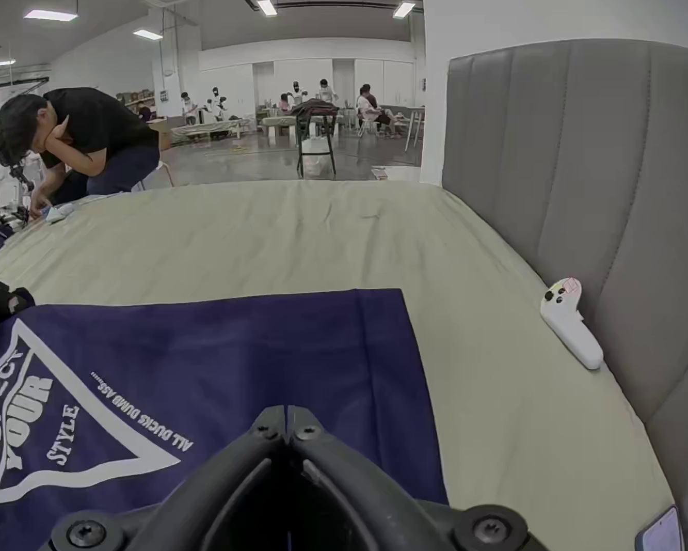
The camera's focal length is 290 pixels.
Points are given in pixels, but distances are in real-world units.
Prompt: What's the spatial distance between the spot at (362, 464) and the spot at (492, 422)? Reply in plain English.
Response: It comes to 8 in.

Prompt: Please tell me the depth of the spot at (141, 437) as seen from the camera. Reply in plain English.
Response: It's about 7 in away.

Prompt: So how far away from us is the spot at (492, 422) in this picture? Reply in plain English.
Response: 9 in.

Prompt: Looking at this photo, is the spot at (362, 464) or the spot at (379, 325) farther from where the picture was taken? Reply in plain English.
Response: The spot at (379, 325) is more distant.

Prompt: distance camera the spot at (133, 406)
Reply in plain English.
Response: Looks like 7 in.

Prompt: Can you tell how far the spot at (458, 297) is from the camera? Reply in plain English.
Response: Somewhere near 14 in.

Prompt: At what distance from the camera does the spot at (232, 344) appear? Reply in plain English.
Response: Roughly 10 in from the viewpoint.

